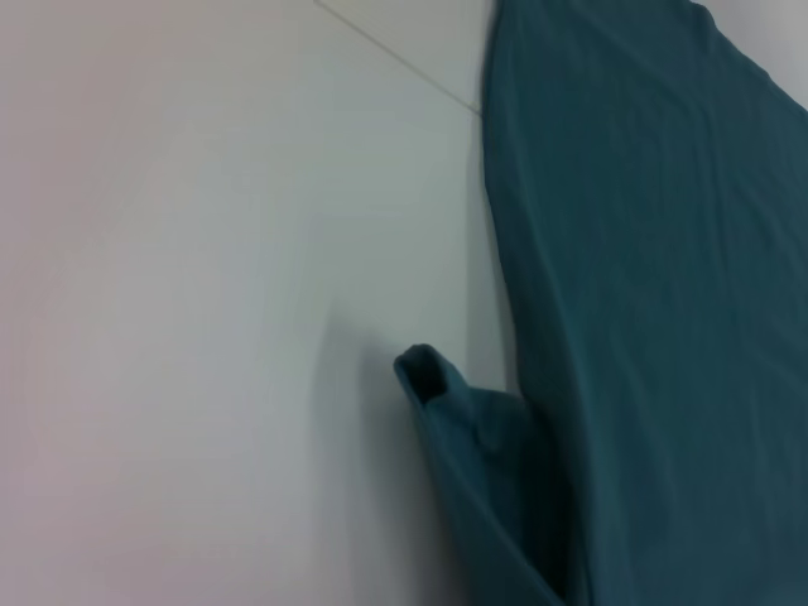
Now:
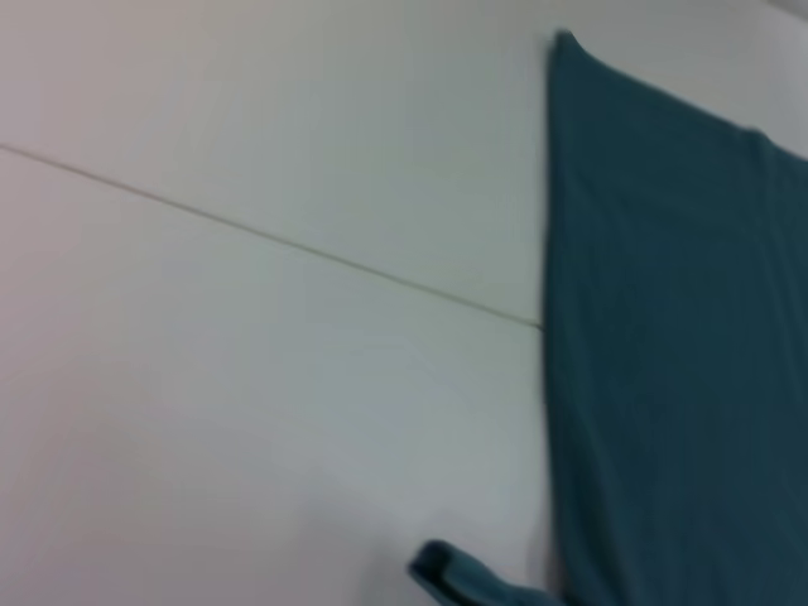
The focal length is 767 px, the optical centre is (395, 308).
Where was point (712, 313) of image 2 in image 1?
[648, 156]
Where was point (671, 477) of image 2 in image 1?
[593, 291]
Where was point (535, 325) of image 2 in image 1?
[475, 110]
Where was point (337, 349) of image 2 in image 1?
[247, 57]
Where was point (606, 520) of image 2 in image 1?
[525, 314]
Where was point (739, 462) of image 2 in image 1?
[659, 296]
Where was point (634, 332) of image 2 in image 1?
[572, 149]
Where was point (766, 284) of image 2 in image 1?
[699, 147]
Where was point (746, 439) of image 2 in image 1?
[667, 278]
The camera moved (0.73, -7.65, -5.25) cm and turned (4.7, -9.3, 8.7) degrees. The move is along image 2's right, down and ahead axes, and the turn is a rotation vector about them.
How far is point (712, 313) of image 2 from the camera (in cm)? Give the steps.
Match in image 1: (648, 156)
Lens distortion: small
Corrected for the turn = (648, 156) rotated by (-4.7, 9.3, -8.7) degrees = (766, 164)
Disparity in y = 164 - 313 = -149 px
Pixels from centre = 164 - 308 = -144 px
Depth = (focal length × move down - pixels from centre × move ahead) / disparity = (767 × (-7.65) - (-144) × (-5.25)) / (-149) = (-5867.55 - 756) / (-149) = -6623.55 / (-149) = 44.5 cm
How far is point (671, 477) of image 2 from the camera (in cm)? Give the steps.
Match in image 1: (593, 291)
Lens distortion: small
Corrected for the turn = (593, 291) rotated by (-4.7, 9.3, -8.7) degrees = (732, 313)
Disparity in y = 313 - 477 = -164 px
Pixels from centre = 313 - 308 = 5 px
Depth = (focal length × move down - pixels from centre × move ahead) / disparity = (767 × (-7.65) - 5 × (-5.25)) / (-164) = (-5867.55 - (-26.25)) / (-164) = -5841.3 / (-164) = 35.6 cm
